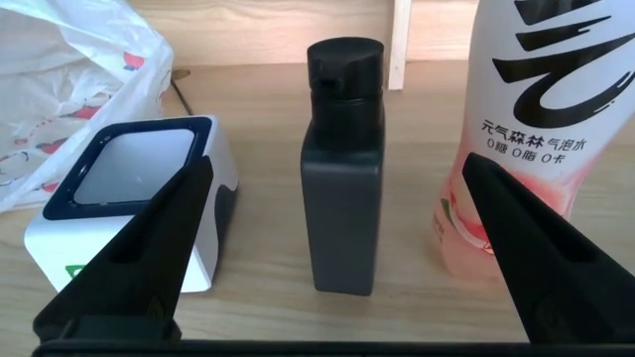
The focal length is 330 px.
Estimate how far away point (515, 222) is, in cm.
9.2
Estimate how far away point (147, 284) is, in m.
0.07
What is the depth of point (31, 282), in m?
0.23
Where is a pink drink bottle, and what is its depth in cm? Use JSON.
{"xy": [531, 149], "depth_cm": 12.8}
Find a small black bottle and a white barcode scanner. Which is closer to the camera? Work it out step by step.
Small black bottle: pixel (343, 178), depth ≈ 13.4 cm
White barcode scanner: pixel (134, 198), depth ≈ 19.3 cm
Depths: 13.4 < 19.3
Closer to the camera: small black bottle
